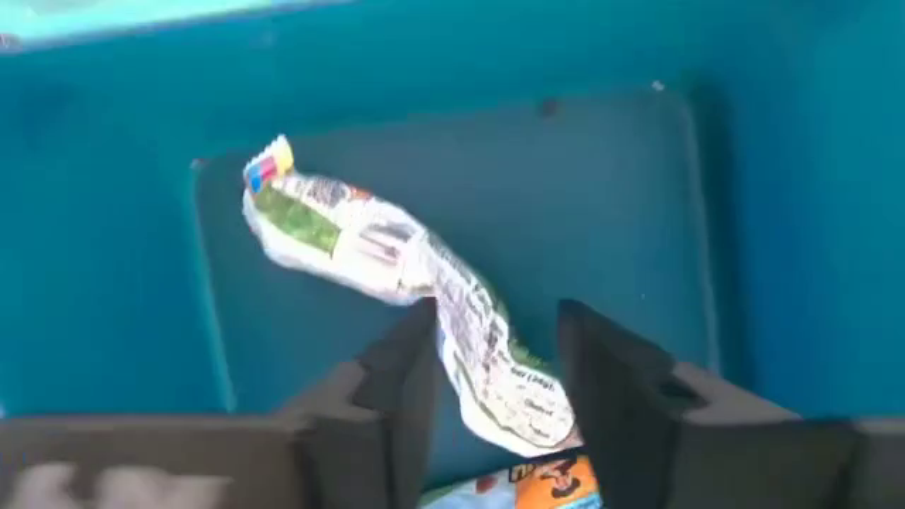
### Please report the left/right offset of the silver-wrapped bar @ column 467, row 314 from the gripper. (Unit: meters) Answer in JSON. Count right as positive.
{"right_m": -0.006}

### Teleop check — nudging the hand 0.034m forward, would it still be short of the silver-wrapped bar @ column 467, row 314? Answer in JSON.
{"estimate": false}

